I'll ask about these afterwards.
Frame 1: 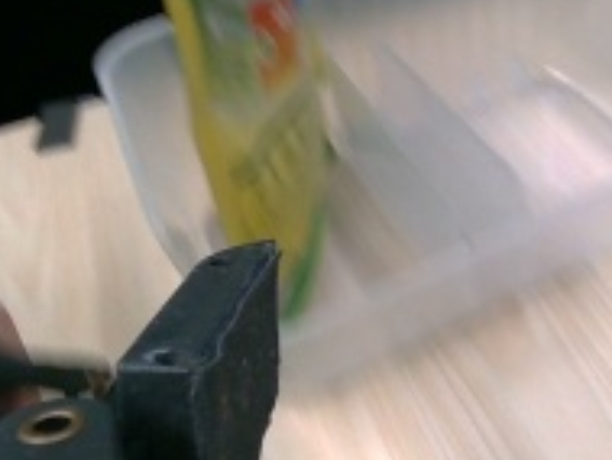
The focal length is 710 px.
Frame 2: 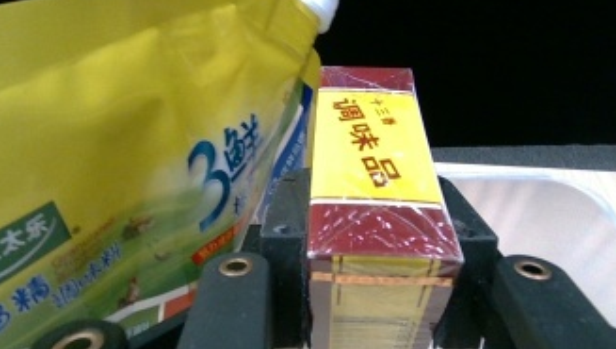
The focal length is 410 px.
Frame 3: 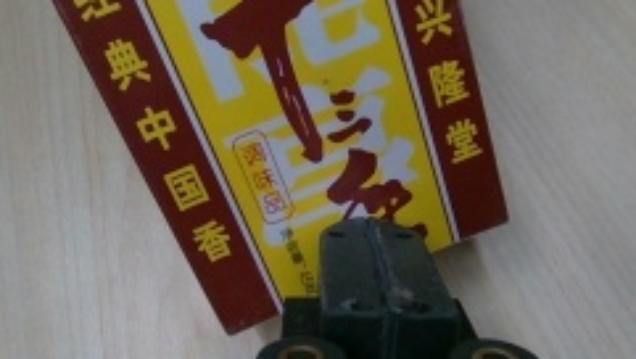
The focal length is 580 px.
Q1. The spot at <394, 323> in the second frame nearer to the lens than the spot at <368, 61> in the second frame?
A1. Yes

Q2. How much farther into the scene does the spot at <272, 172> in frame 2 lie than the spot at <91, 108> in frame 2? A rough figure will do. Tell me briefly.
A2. Roughly 7 centimeters.

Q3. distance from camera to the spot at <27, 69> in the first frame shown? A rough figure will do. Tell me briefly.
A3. Its depth is about 92 centimeters.

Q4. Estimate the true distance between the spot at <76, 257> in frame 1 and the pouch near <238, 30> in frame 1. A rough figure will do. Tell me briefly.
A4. ~19 centimeters

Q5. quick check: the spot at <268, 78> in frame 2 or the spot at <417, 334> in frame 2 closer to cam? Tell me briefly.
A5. Should be the spot at <417, 334> in frame 2.

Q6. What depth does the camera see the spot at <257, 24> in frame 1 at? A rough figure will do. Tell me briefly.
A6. Estimated at 21 centimeters.

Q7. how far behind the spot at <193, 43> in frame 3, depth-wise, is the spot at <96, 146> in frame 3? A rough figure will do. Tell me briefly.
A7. It's 6 centimeters farther away.

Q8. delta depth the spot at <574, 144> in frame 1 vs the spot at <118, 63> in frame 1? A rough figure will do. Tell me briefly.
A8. It's 5 centimeters deeper.

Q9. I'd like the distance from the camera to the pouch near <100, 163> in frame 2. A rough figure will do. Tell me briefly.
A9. About 8 centimeters.

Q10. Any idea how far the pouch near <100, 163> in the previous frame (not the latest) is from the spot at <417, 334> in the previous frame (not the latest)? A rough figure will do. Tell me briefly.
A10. Close to 7 centimeters.

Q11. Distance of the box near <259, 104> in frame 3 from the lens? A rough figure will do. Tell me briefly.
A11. Roughly 10 centimeters from the viewpoint.

